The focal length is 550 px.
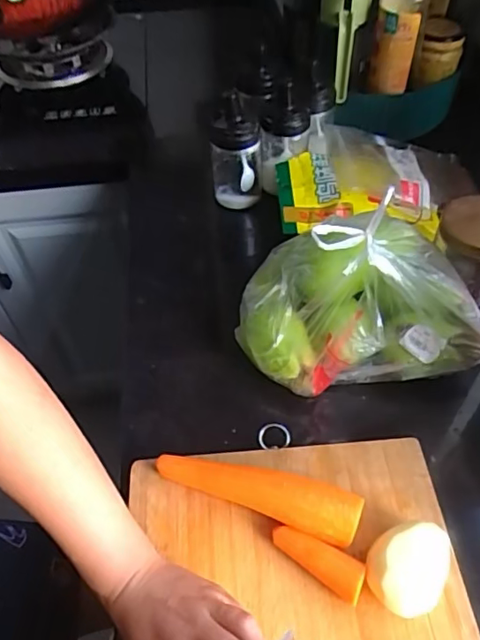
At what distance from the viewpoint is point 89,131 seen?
83.9 cm

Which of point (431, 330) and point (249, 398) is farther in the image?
point (249, 398)

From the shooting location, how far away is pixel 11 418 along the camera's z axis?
0.34 meters

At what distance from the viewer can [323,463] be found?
48.7 cm

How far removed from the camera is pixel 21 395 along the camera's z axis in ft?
1.13

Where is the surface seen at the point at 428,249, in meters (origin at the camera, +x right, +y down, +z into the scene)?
(0.193, -0.071, 0.565)

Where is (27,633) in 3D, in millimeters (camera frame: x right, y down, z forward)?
(-200, 295, 496)

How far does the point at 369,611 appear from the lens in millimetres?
408

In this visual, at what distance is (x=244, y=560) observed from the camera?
438mm

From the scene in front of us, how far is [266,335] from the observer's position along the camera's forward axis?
0.53 m

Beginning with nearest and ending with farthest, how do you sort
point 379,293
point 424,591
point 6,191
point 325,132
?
point 424,591 < point 379,293 < point 325,132 < point 6,191

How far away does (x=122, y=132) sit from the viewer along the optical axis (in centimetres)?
81.9

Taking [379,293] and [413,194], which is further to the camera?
[413,194]

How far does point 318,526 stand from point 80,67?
0.84m

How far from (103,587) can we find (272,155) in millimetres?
536

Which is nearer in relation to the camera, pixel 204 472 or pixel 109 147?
pixel 204 472

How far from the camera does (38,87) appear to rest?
927 millimetres

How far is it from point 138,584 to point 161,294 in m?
0.33

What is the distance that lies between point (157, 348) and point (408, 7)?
0.53 m

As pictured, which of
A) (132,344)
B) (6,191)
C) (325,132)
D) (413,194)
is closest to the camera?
(132,344)

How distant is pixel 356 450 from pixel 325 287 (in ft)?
0.50

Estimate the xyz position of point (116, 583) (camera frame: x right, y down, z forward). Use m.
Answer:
(-0.089, 0.191, 0.383)
